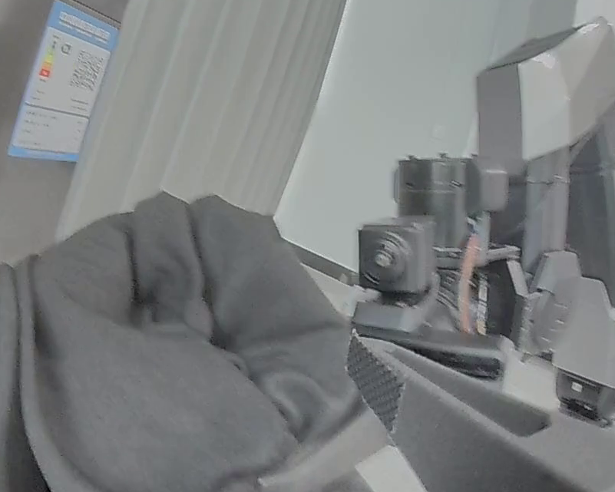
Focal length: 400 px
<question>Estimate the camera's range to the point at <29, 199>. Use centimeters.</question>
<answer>23.7 cm</answer>
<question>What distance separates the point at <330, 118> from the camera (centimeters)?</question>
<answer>233.5 cm</answer>
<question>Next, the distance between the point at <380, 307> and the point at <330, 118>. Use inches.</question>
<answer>89.8 in</answer>
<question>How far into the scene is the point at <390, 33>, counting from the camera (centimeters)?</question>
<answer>218.6 cm</answer>
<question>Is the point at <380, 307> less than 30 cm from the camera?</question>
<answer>Yes</answer>
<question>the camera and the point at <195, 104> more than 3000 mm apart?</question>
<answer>No</answer>
